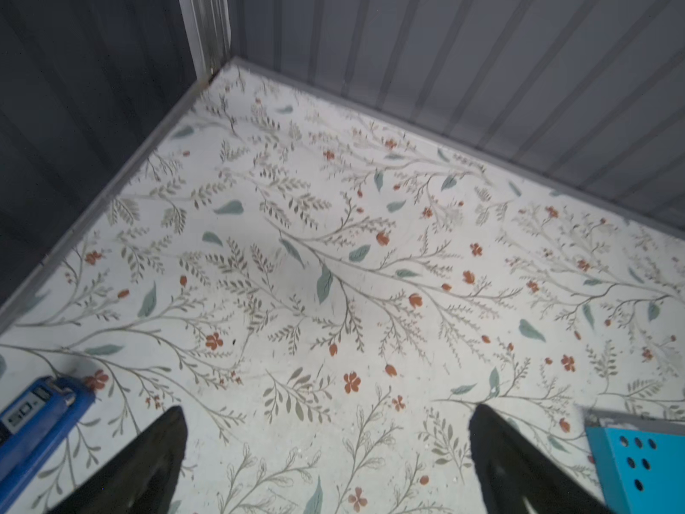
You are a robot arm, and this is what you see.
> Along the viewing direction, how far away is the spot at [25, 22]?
It's about 8.4 inches away.
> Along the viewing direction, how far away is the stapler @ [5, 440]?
It's about 6.6 inches away.
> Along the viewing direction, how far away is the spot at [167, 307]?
It's about 10.0 inches away.
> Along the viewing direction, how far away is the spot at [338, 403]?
It's about 9.9 inches away.
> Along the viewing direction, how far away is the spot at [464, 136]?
It's about 18.1 inches away.
